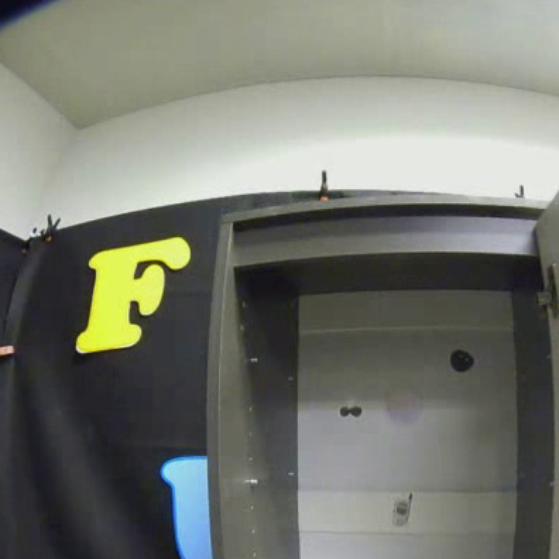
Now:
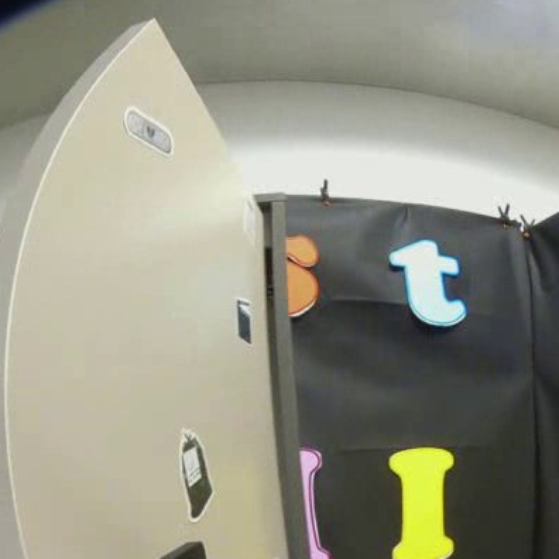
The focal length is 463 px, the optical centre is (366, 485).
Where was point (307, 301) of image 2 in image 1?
hidden
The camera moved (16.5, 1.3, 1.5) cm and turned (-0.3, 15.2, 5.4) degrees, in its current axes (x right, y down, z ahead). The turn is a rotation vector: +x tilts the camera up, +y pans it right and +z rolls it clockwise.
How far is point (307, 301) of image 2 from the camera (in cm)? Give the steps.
Match in image 1: hidden, so can't triangulate
Depth ~ 86.2 cm
